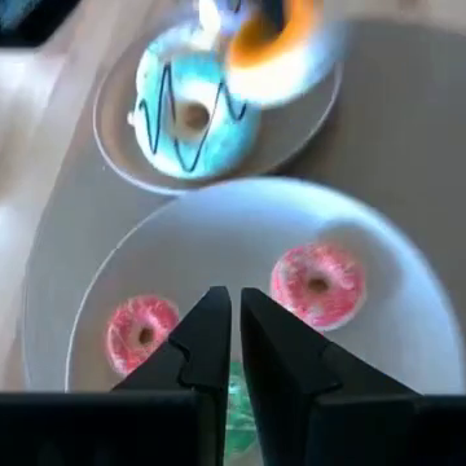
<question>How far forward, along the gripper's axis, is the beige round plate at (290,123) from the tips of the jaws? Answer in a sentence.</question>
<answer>The gripper's remaining advance to be level with the beige round plate at (290,123) is 206 mm.</answer>
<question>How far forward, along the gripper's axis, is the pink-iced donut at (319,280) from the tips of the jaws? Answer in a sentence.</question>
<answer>The gripper's remaining advance to be level with the pink-iced donut at (319,280) is 106 mm.</answer>
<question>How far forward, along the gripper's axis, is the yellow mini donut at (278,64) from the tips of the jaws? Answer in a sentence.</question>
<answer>The gripper's remaining advance to be level with the yellow mini donut at (278,64) is 53 mm.</answer>
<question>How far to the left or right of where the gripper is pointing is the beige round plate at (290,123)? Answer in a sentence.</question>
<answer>The left/right gap between the gripper fingers and the beige round plate at (290,123) measures 51 mm to the right.</answer>
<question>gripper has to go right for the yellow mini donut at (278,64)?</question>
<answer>Yes.</answer>
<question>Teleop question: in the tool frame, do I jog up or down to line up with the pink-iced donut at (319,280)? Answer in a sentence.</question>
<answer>In the tool frame, pointing straight at the pink-iced donut at (319,280) requires the gripper to move down.</answer>
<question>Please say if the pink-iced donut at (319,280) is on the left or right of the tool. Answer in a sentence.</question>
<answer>Relative to the end effector, the pink-iced donut at (319,280) falls on the right.</answer>
